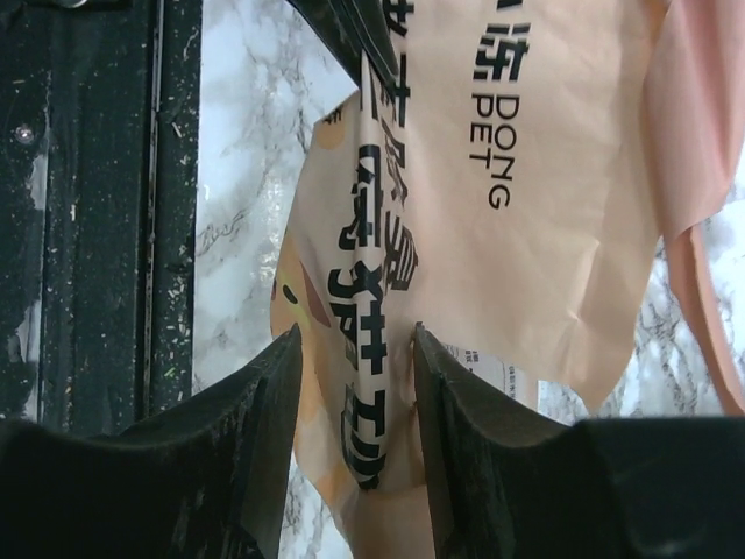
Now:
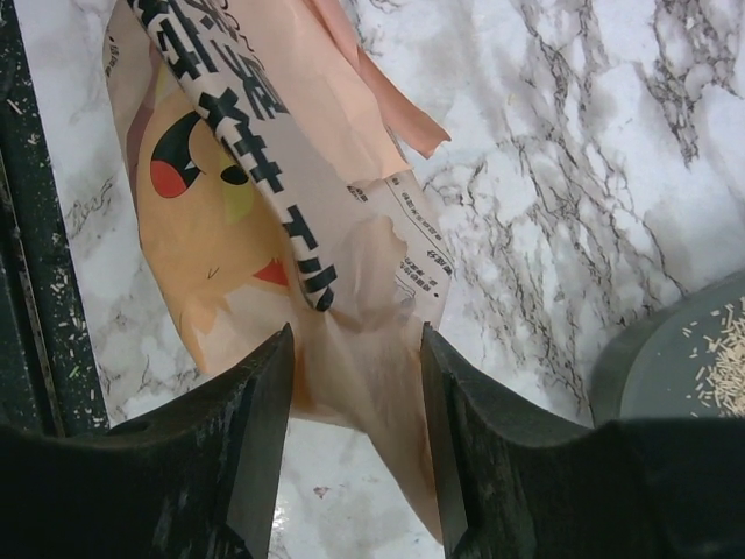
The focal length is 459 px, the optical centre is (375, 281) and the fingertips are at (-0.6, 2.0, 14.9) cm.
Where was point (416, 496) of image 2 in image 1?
out of view
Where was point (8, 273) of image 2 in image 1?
[139, 274]
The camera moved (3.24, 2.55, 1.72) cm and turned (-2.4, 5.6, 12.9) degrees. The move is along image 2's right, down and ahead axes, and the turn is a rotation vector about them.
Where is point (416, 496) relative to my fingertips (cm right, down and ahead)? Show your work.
Match in image 1: out of view, so can't triangulate
Depth ≈ 13.1 cm
Right of the camera = (x − centre x) × depth / focal length = (416 − 375) × 13.1 / 459 = 1.2 cm
Down from the camera = (y − centre y) × depth / focal length = (496 − 281) × 13.1 / 459 = 6.1 cm
Offset = (right, down, depth) − fingertips = (1.2, 6.1, 13.1) − (-0.6, 2.0, 14.9) = (1.8, 4.1, -1.8) cm
If I closed now, would that point be between the fingertips? maybe
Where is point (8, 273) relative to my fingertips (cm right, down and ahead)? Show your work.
Match in image 1: (139, 274)
Lens distortion: small
Without the rotation = (139, 274) rotated by (2.4, -5.6, -12.9) degrees = (82, 315)
Shift in x = 82 − 8 = 74 px
Pixels from centre = 82 − 375 = -293 px
Depth = (focal length × move right − pixels from centre × move ahead) / shift = (459 × 3.24 − (-293) × 1.72) / 74 = (1487.16 − (-503.96)) / 74 = 1991.12 / 74 = 26.9 cm
Right of the camera ≈ -21.9 cm
Down from the camera ≈ -0.5 cm
Offset = (right, down, depth) − fingertips = (-21.9, -0.5, 26.9) − (-0.6, 2.0, 14.9) = (-21.3, -2.5, 12.0) cm
If I closed now, would that point be between the fingertips? no
